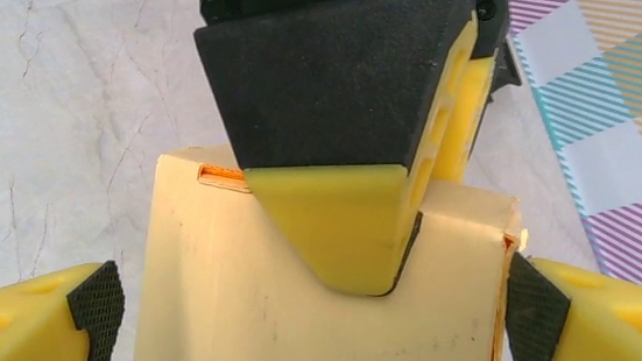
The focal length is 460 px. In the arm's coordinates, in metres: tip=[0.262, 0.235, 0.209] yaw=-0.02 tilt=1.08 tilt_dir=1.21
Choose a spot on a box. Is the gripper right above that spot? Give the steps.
Box: pixel (284, 334)
Going straight down, the gripper lands at: (237, 307)
Offset right in the image ≈ 0.010 m
Offset up in the image ≈ -0.007 m
Image right, in the arm's axes = (cos(yaw), sin(yaw)) = (cos(-0.02), sin(-0.02)) = (1.000, -0.020)
Image up, in the arm's axes = (-sin(yaw), cos(yaw)) = (0.020, 1.000)
Move = offset right × image right + offset up × image up = 0.010 × (1.000, -0.020) + (-0.007) × (0.020, 1.000) = (0.010, -0.007) m
Goal = tip + move = (0.262, 0.235) + (0.010, -0.007) = (0.272, 0.228) m
Distance to move = √(0.010² + (-0.007)²) = 0.012 m
Lined up (within 0.02 m)? 0.012 < 0.02, so yes
